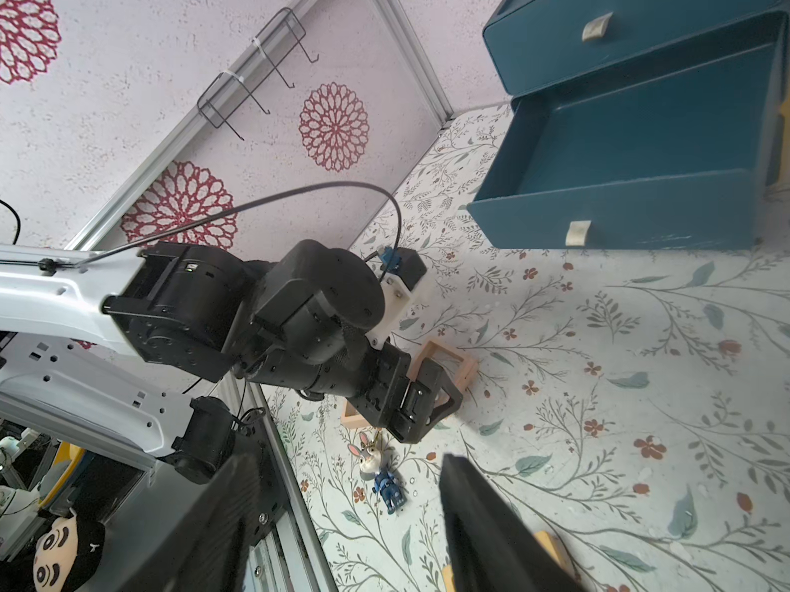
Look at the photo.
Q: sideways offset the drawer @ (x=538, y=51) vs gripper
No need to be exact.
A: 7 inches right
Q: Would the drawer @ (x=538, y=51) remain out ahead of the end effector after it moves 5 inches forward? Write 1 for yes and 0 for no.
A: 1
Q: Need the vertical delta between the gripper's pointing axis and the drawer @ (x=538, y=51) in tool coordinates. No need to be exact.
A: 5 inches up
